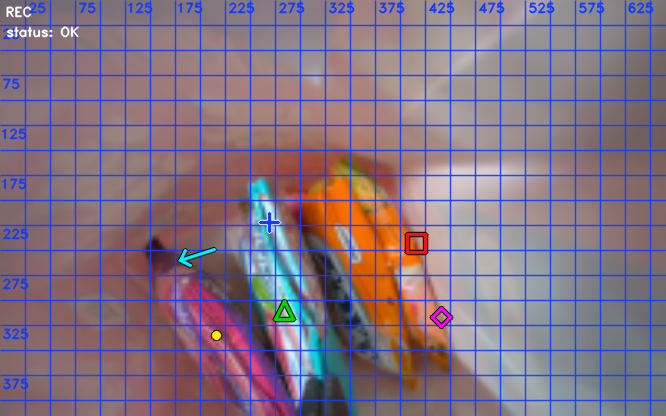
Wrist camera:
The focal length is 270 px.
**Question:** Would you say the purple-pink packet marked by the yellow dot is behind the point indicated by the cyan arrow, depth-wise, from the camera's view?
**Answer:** no

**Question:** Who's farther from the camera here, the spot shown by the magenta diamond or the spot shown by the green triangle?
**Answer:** That would be the spot shown by the magenta diamond.

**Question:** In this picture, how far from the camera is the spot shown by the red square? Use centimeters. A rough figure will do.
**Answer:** The depth is 15 centimeters.

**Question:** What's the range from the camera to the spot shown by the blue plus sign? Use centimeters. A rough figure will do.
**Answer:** Roughly 12 centimeters.

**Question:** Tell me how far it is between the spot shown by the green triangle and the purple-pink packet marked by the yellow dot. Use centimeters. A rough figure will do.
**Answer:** Around 6 centimeters.

